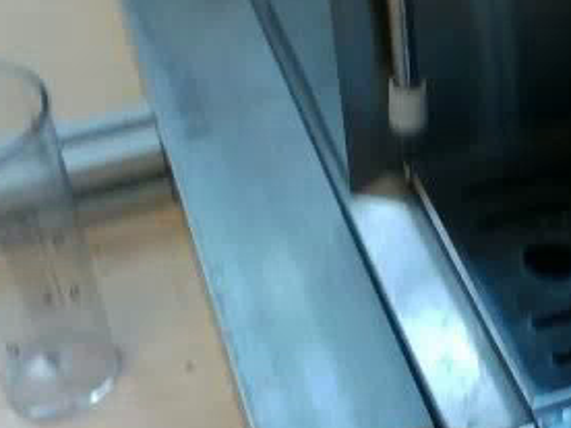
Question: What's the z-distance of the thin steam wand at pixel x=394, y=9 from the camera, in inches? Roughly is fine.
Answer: 15 in

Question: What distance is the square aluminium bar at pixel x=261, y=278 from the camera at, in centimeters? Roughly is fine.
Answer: 41 cm

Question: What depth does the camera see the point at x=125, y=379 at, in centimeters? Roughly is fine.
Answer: 46 cm

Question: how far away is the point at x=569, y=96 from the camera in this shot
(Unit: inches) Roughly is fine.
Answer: 17 in

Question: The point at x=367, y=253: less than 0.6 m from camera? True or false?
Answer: true

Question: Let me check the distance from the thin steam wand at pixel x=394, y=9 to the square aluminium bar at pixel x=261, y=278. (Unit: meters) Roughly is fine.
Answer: 0.10 m

